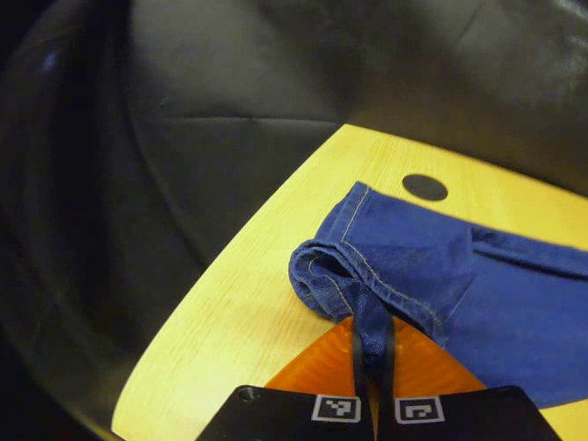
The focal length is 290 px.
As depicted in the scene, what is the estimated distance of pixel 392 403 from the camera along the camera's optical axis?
0.219ft

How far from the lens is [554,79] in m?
0.205

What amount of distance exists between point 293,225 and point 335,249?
8.4cm

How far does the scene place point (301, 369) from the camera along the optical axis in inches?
3.78

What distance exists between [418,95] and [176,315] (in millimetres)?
421

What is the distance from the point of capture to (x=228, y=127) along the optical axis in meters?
0.484

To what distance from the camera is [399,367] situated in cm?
9.0

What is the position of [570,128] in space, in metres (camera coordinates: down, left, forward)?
(-0.155, -0.391, 0.234)

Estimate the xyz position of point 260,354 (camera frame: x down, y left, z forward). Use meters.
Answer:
(0.104, 0.030, 0.174)

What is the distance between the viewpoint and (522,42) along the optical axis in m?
0.199

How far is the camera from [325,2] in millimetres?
287

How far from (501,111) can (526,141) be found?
7.0 cm

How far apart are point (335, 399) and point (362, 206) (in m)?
0.233

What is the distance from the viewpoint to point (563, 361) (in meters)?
0.118

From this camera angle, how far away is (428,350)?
98 mm

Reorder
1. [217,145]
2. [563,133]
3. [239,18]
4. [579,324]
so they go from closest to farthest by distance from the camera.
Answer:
[579,324], [563,133], [239,18], [217,145]

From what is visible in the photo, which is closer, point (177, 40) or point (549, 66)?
point (549, 66)

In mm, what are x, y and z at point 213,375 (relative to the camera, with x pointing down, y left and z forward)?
(117, 64, 159)

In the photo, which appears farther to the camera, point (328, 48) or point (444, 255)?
point (328, 48)

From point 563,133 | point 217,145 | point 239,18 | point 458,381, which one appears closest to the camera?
point 458,381

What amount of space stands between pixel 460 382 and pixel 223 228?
0.629 metres

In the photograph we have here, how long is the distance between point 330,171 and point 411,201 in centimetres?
11.1

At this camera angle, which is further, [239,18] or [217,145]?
[217,145]
